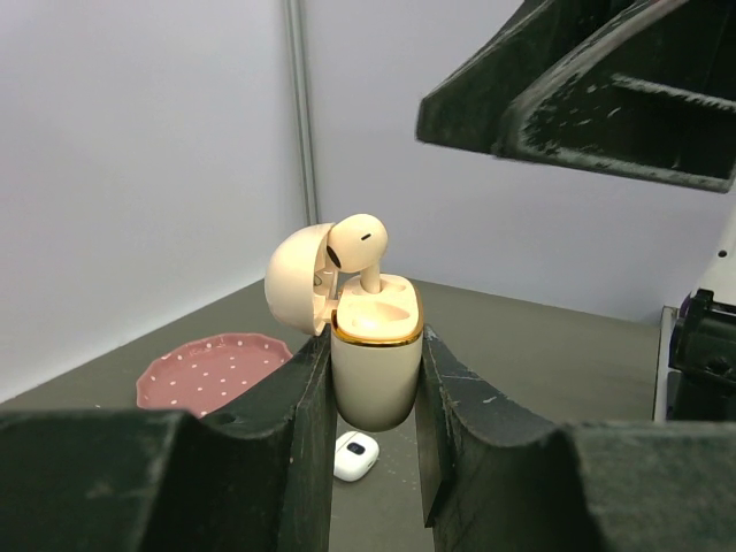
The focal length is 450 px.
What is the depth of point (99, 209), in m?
0.659
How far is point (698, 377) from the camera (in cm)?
42.1
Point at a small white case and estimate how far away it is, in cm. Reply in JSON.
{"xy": [357, 449], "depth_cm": 44.2}
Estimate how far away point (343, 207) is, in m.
1.010
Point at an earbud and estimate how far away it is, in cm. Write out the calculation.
Location: (359, 238)
Endpoints: (327, 247), (382, 255)
Apparent span = sqrt((382 - 327)^2 + (255 - 247)^2) = 56 px
Actual span ≈ 1.5 cm
Distance = focal length * actual span / apparent span = 450 * 1.5 / 56 = 12.1 cm
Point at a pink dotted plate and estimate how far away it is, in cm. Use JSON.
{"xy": [200, 376], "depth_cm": 58.9}
